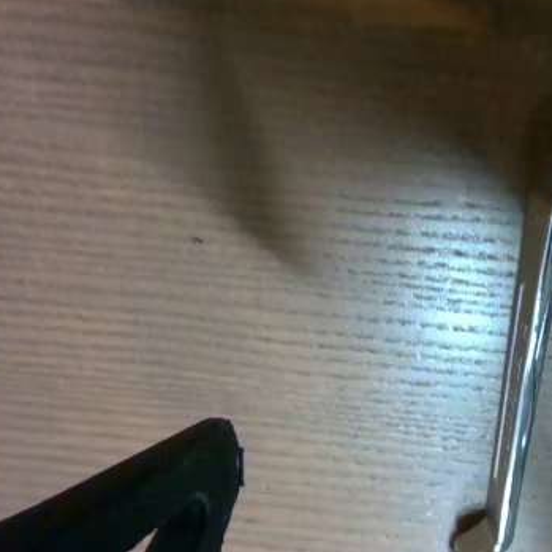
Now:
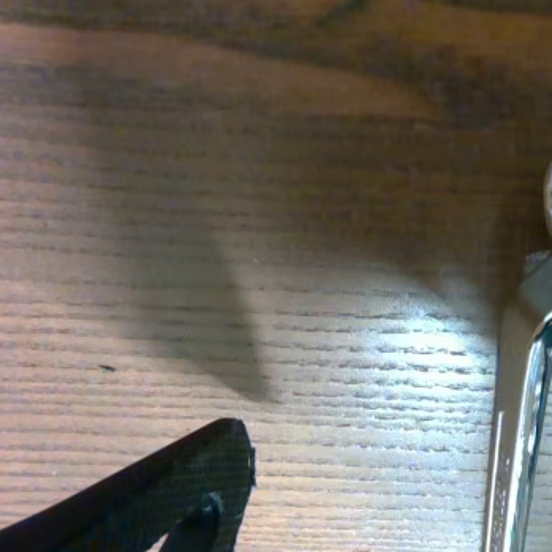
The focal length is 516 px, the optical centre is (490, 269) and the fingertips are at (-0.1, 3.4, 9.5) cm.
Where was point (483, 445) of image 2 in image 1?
[504, 329]
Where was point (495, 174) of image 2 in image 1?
[527, 82]
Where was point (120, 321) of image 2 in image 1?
[213, 199]
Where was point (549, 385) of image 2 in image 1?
out of view
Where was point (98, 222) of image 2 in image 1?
[203, 110]
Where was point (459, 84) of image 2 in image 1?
[502, 4]
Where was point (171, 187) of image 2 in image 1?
[262, 82]
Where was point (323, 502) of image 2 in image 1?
[364, 374]
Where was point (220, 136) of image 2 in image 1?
[307, 40]
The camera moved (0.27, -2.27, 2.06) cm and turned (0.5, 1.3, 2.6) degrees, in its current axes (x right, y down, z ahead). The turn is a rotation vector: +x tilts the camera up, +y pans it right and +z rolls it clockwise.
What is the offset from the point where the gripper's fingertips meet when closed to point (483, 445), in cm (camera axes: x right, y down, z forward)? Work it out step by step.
Same point in image 1: (504, 329)
Lens distortion: small
With the camera's turn undone = (504, 329) rotated by (-0.5, -1.3, -2.6) degrees = (495, 333)
Shift in y = 333 - 445 = -112 px
Pixels from centre = 333 - 269 = 64 px
Depth = (focal length * move down - pixels from centre * move ahead) / shift = (516 * (-2.27) - 64 * 2.06) / (-112) = (-1171.32 - 131.84) / (-112) = -1303.16 / (-112) = 11.6 cm
Right of the camera = (x - centre x) * depth / focal length = (483 - 490) * 11.6 / 516 = -0.2 cm
Down from the camera = (y - centre y) * depth / focal length = (445 - 269) * 11.6 / 516 = 4.0 cm
From the fingertips = (right, down, depth) - fingertips = (-0.2, 4.0, 11.6) - (-0.1, 3.4, 9.5) = (-0.1, 0.6, 2.1) cm
Would closing now pinch that exact spot? no
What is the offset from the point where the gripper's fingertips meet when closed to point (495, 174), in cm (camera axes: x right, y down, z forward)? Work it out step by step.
Same point in image 1: (527, 82)
Lens distortion: small
With the camera's turn undone = (527, 82) rotated by (-0.5, -1.3, -2.6) degrees = (507, 86)
Shift in y = 86 - 174 = -88 px
Pixels from centre = 86 - 269 = -183 px
Depth = (focal length * move down - pixels from centre * move ahead) / shift = (516 * (-2.27) - (-183) * 2.06) / (-88) = (-1171.32 - (-376.98)) / (-88) = -794.34 / (-88) = 9.0 cm
Right of the camera = (x - centre x) * depth / focal length = (495 - 490) * 9.0 / 516 = 0.1 cm
Down from the camera = (y - centre y) * depth / focal length = (174 - 269) * 9.0 / 516 = -1.7 cm
From the fingertips = (right, down, depth) - fingertips = (0.1, -1.7, 9.0) - (-0.1, 3.4, 9.5) = (0.2, -5.1, -0.5) cm
Would closing now pinch that exact spot? no
